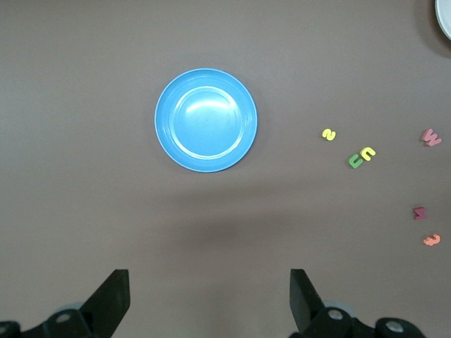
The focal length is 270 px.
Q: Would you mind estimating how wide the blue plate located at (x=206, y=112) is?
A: About 19.8 centimetres, judging by the image.
